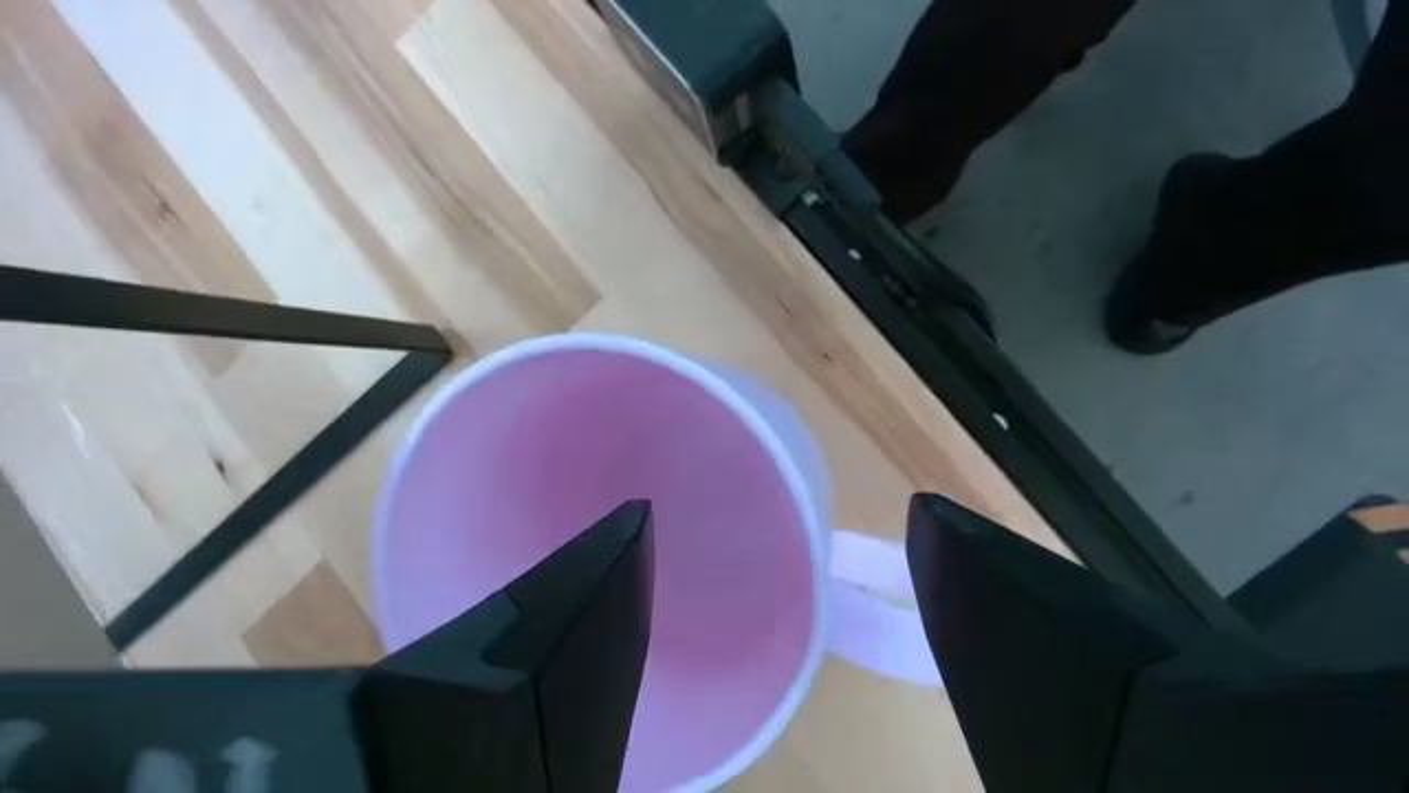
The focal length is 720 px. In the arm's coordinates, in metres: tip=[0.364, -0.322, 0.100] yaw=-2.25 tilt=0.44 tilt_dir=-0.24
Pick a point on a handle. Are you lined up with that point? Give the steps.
Handle: pixel (877, 639)
Where the gripper would land: (783, 521)
Offset right in the picture ≈ 0.015 m
Offset up in the picture ≈ -0.022 m
Picture right, in the arm's axes = (cos(yaw), sin(yaw)) = (cos(-2.25), sin(-2.25)) = (-0.628, -0.778)
Picture up, in the arm's axes = (-sin(yaw), cos(yaw)) = (0.778, -0.628)
Move = offset right × picture right + offset up × picture up = 0.015 × (-0.628, -0.778) + (-0.022) × (0.778, -0.628) = (-0.027, 0.002) m
Goal = tip + move = (0.364, -0.322) + (-0.027, 0.002) = (0.337, -0.320) m
Distance to move = √((-0.027)² + 0.002²) = 0.027 m
Lined up (within 0.02 m)? 0.027 ≥ 0.02, so no
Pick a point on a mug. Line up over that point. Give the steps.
Mug: pixel (584, 421)
Where the gripper would land: (783, 521)
Offset right in the picture ≈ -0.053 m
Offset up in the picture ≈ 0.019 m
Picture right, in the arm's axes = (cos(yaw), sin(yaw)) = (cos(-2.25), sin(-2.25)) = (-0.628, -0.778)
Picture up, in the arm's axes = (-sin(yaw), cos(yaw)) = (0.778, -0.628)
Move = offset right × picture right + offset up × picture up = -0.053 × (-0.628, -0.778) + 0.019 × (0.778, -0.628) = (0.048, 0.029) m
Goal = tip + move = (0.364, -0.322) + (0.048, 0.029) = (0.412, -0.293) m
Distance to move = √(0.048² + 0.029²) = 0.056 m
Lined up before moving (within 0.02 m)? 0.056 ≥ 0.02, so no
